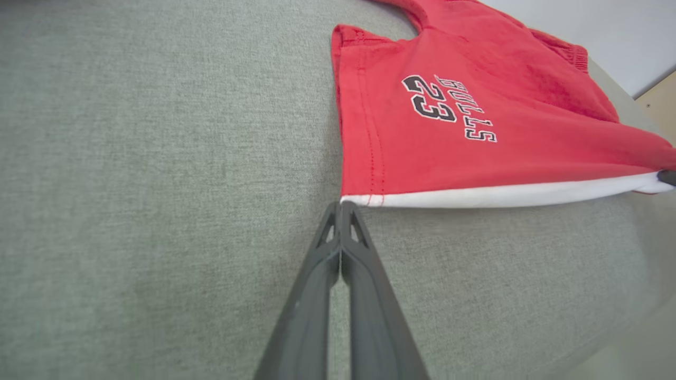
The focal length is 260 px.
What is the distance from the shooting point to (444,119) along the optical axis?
149 millimetres

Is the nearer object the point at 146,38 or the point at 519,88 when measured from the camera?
the point at 146,38

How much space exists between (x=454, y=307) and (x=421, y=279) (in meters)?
0.022

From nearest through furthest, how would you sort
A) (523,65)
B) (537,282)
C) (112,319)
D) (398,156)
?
(112,319) < (398,156) < (537,282) < (523,65)

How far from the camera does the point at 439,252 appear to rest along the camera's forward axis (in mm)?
135

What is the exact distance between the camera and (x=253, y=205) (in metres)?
0.115

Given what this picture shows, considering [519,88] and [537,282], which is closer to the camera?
[537,282]

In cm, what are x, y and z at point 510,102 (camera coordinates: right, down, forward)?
(13.3, -6.1, 19.3)

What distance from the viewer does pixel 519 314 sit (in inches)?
5.46

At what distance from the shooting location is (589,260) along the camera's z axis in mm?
174

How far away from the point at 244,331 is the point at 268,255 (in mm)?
29

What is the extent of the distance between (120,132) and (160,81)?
0.113 ft

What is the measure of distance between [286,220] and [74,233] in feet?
0.260

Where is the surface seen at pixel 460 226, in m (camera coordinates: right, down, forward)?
(0.071, 0.025, 0.146)

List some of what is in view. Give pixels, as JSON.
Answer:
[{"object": "white band", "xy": [501, 192]}]

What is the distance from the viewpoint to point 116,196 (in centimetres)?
10.1

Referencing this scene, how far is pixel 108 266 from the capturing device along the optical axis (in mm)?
91

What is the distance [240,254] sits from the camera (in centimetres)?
10.6
